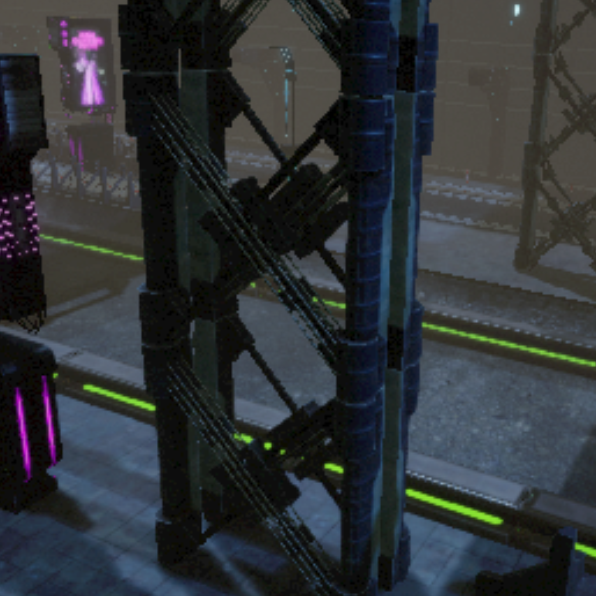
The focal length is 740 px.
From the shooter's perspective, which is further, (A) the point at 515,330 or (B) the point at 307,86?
(B) the point at 307,86

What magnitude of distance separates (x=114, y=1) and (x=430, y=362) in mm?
34822

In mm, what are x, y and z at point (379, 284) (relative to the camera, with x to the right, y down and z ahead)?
(844, -145, 7266)

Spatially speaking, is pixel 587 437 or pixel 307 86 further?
pixel 307 86

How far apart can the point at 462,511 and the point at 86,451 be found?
19.8 ft

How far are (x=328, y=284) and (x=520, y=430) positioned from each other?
773cm

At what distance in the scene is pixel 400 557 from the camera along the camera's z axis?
363 inches

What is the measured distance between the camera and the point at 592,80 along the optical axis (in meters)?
29.7

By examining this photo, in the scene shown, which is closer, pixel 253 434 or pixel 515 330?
pixel 253 434

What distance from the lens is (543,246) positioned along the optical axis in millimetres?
20813

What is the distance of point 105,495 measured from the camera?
37.9 ft

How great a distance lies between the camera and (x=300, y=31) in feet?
123

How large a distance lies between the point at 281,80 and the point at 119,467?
29.7 metres

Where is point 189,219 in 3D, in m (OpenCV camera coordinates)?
(-1.20, -0.96, 9.22)

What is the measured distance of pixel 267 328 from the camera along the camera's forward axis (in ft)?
65.0

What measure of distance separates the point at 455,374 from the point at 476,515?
5.49m

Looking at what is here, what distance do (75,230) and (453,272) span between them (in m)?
12.5

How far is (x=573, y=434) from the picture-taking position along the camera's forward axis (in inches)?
567

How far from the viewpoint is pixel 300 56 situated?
124ft

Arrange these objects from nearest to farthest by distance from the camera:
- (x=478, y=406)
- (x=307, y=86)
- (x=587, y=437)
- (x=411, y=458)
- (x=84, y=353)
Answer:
(x=411, y=458) → (x=587, y=437) → (x=478, y=406) → (x=84, y=353) → (x=307, y=86)

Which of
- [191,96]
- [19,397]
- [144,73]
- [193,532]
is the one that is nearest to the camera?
[144,73]

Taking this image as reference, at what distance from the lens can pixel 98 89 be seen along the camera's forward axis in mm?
29240

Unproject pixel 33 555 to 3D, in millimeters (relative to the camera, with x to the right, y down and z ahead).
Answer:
(-3183, 3228, 10429)
